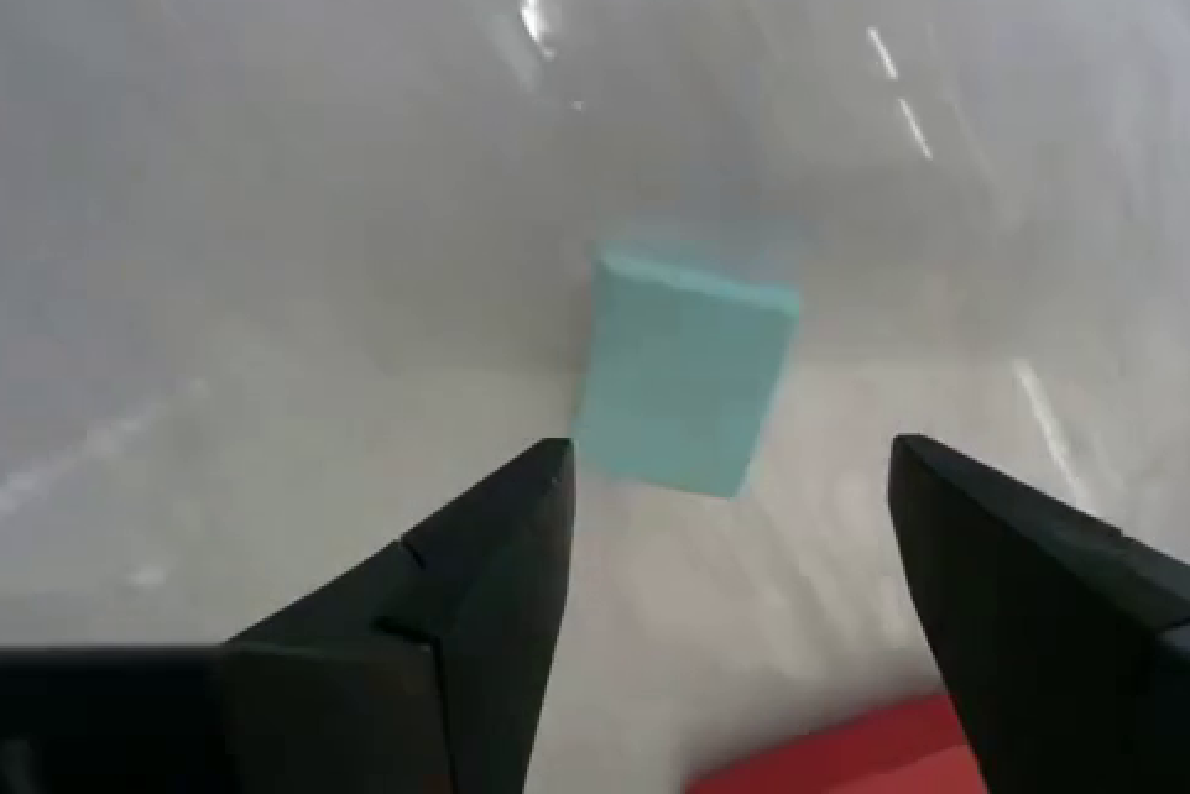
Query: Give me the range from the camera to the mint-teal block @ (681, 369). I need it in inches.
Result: 5.2 in
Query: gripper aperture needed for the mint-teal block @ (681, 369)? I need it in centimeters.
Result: 3.0 cm
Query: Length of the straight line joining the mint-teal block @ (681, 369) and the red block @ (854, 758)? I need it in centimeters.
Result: 8.3 cm
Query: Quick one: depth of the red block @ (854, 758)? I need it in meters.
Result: 0.151 m
